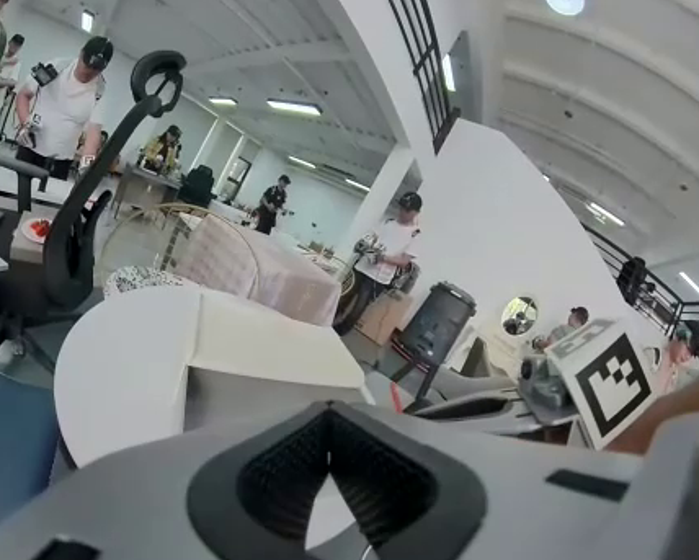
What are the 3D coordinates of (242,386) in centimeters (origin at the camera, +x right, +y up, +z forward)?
(-12.9, -13.0, 27.0)

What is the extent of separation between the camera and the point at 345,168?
5156mm

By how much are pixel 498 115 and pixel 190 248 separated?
7.54 meters

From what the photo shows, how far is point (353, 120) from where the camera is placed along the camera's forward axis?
11.573 feet

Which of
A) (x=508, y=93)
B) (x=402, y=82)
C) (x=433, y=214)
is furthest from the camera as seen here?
(x=508, y=93)

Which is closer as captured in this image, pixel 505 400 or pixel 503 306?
pixel 505 400

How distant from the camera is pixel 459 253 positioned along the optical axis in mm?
3460

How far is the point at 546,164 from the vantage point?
5758mm

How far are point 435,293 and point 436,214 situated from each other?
4.350ft

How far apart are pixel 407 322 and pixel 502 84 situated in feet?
19.09

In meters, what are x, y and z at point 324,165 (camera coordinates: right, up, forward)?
(-0.544, 2.586, 5.249)

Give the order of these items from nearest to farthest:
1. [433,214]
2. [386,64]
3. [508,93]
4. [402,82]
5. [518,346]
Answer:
[386,64] < [402,82] < [518,346] < [433,214] < [508,93]

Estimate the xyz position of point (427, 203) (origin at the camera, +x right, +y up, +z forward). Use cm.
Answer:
(121.4, 119.2, 369.7)

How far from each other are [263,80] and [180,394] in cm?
472.1

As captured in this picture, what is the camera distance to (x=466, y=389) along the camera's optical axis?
97.4 centimetres

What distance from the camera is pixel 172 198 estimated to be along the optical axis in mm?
3165

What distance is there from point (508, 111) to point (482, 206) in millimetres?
4019

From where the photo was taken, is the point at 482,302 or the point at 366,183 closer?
the point at 482,302

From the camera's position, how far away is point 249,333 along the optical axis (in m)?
0.31

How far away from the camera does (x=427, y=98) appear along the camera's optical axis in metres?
2.93

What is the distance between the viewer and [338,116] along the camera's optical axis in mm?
3618

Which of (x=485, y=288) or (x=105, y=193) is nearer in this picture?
(x=105, y=193)

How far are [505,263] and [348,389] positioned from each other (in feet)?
12.15
